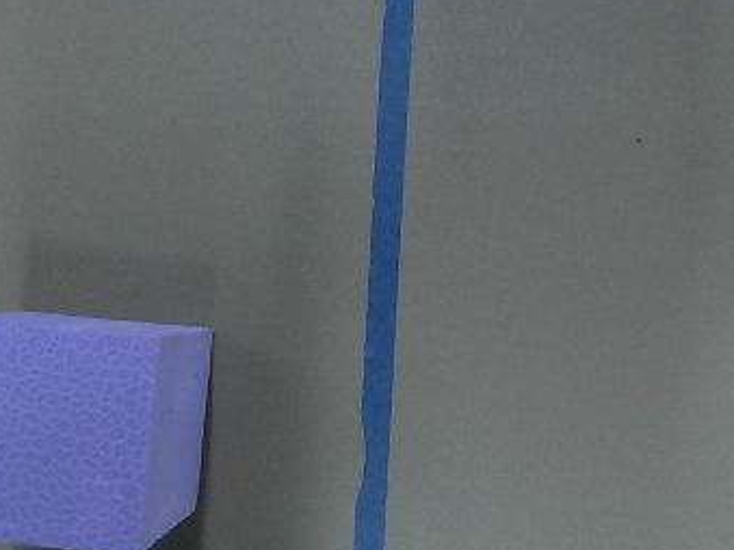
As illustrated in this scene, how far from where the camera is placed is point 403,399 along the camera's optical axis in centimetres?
32.8

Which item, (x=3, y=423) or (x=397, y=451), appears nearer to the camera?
(x=3, y=423)

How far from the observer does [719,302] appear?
0.32 metres

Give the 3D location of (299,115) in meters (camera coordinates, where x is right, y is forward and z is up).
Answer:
(-0.022, 0.334, 0.052)

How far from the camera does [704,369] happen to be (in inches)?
12.56

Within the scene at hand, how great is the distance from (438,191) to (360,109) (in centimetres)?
3.7

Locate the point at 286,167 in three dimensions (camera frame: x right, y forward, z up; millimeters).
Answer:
(-26, 334, 35)

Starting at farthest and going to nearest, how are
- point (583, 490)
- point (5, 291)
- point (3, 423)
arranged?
point (5, 291)
point (583, 490)
point (3, 423)

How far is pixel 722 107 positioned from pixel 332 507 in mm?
184

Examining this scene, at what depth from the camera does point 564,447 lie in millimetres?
323

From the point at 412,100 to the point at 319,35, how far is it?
37mm

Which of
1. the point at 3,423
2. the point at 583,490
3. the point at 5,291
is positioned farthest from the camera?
the point at 5,291

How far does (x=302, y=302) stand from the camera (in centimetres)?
33.2

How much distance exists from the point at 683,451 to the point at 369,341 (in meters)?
0.11

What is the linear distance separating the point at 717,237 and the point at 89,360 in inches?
7.77

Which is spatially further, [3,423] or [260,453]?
[260,453]

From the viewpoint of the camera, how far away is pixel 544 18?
12.89 inches

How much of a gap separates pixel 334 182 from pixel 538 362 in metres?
0.09

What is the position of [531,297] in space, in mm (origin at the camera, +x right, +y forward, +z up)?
(54, 325, -7)

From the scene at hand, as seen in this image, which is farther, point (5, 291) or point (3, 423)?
point (5, 291)

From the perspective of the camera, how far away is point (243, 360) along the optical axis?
33.4 centimetres

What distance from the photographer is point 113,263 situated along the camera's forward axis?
0.34m

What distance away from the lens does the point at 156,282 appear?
1.107 feet
